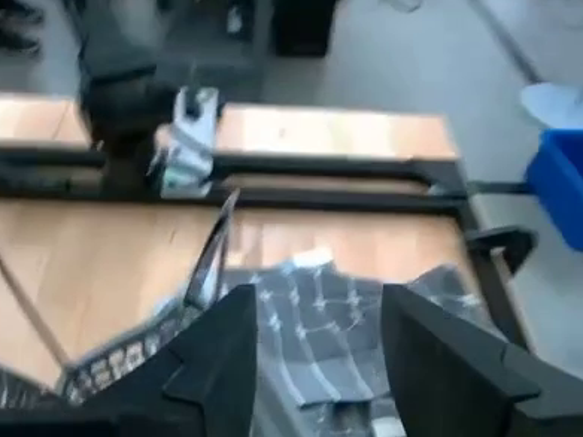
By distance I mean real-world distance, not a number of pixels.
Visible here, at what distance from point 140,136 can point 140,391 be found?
1.476 feet

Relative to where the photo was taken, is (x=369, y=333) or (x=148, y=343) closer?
(x=148, y=343)

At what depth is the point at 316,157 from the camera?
593 millimetres

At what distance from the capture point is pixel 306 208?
1.805ft

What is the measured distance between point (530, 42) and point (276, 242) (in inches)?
108.79

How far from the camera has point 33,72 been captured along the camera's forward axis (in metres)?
2.10

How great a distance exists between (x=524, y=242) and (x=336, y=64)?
2038 millimetres

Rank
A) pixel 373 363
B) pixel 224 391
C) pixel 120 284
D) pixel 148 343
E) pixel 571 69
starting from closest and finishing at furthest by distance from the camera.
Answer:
pixel 224 391
pixel 148 343
pixel 373 363
pixel 120 284
pixel 571 69

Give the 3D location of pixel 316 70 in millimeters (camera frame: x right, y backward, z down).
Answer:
(120, -2341, -708)

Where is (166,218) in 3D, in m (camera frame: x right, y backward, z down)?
(-0.137, -0.523, 0.000)

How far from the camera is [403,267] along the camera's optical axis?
0.51 meters

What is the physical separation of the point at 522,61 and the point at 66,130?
2572mm

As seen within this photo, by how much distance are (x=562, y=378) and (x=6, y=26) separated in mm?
2807

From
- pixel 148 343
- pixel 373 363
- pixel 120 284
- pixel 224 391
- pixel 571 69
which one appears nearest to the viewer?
pixel 224 391

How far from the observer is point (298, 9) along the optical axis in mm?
2234

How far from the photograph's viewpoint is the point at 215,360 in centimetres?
6.8

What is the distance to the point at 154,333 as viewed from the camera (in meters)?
0.26

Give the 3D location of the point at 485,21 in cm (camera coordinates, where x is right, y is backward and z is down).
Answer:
(112.4, -286.0, -114.3)

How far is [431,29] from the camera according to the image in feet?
8.98

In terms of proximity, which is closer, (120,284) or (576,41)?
(120,284)

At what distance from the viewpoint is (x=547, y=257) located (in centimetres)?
167.5

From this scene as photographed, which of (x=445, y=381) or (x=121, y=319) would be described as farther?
(x=121, y=319)

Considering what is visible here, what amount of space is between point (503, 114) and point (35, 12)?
2356 mm
